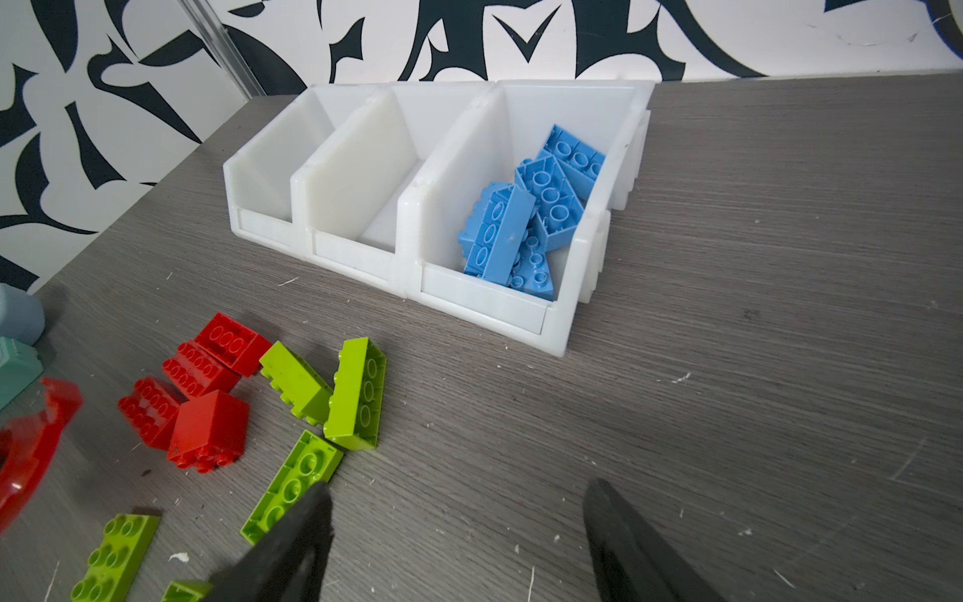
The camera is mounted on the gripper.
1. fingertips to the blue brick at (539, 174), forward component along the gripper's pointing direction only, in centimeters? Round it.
Roughly 20 centimeters.
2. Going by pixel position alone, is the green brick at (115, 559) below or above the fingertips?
In the image, the green brick at (115, 559) is below the fingertips.
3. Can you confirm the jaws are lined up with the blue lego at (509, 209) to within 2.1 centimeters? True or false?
False.
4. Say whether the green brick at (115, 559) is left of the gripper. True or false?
True.
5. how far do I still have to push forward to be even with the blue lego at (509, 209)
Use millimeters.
The blue lego at (509, 209) is 167 millimeters ahead.
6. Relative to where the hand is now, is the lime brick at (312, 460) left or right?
The lime brick at (312, 460)? left.
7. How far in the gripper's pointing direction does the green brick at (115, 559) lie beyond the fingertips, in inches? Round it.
3 inches from the fingertips.
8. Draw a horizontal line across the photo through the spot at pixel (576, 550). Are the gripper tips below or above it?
In the photo, the gripper tips are above the spot at pixel (576, 550).
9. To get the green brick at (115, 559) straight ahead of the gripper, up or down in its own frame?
The gripper should go down.
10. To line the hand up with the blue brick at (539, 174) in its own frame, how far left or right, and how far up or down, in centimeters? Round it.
Move 6 centimeters right and 5 centimeters up.
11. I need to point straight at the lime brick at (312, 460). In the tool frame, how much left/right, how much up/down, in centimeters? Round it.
Go 10 centimeters left and 10 centimeters down.
